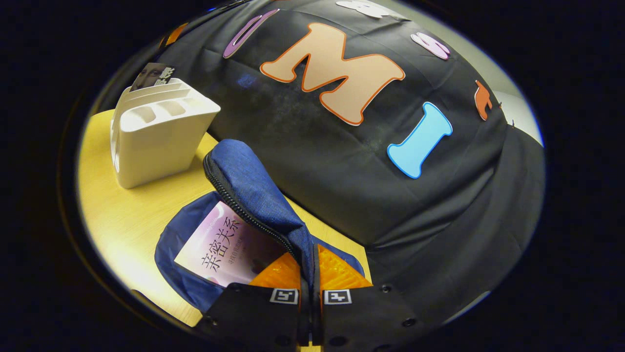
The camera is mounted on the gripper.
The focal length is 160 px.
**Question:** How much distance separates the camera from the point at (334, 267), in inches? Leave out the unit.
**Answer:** 3.7

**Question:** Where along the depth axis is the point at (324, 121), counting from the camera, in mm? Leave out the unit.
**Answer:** 433

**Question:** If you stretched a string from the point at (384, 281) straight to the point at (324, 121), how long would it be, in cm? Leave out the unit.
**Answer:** 94.3

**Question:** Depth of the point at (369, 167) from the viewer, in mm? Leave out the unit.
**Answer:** 468

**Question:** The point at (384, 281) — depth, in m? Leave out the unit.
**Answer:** 0.634

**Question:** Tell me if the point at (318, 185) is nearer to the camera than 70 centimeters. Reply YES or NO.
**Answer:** YES.

